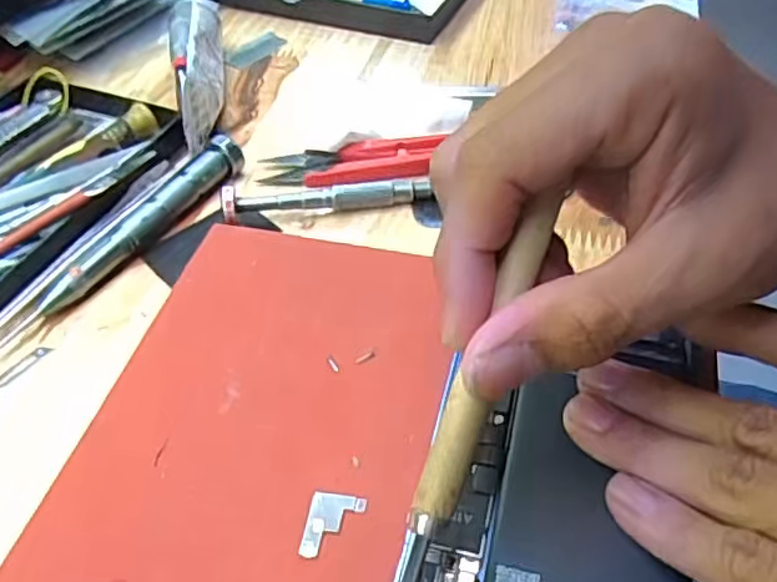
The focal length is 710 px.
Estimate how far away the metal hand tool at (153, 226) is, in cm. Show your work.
Opposite edges: (38, 309), (237, 147)
Real size parallel to the image plane ≈ 10.5 cm
Size in pixels = √((237 - 38)² + (309 - 147)²) = 257 px
Distance = focal length × real size / size in pixels = 710 × 10.5 / 257 = 29.0 cm
